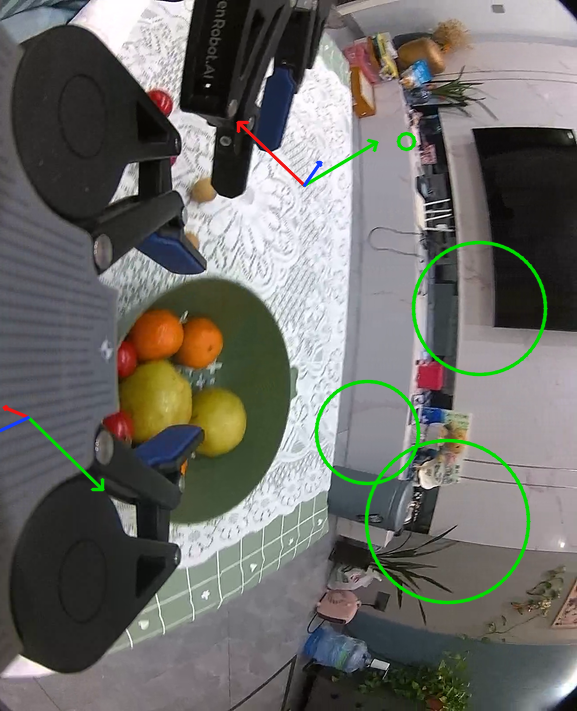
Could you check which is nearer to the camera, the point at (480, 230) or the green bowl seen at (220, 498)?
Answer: The green bowl seen at (220, 498) is the nearer one.
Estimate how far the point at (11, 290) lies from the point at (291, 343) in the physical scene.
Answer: They're about 1.5 feet apart.
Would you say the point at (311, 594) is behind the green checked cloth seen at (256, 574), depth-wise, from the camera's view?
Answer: yes
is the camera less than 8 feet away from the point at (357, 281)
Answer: yes
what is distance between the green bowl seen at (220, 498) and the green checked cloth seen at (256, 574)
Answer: My estimate is 0.9 feet.
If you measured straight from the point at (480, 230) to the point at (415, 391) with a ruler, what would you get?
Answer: approx 3.2 feet
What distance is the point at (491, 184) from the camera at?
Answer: Its depth is about 4.5 feet.
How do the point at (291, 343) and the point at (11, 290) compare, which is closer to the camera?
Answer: I'd say the point at (11, 290).
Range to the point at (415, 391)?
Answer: The depth is 5.1 feet.
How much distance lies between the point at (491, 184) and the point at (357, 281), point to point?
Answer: Around 3.2 feet, point to point.
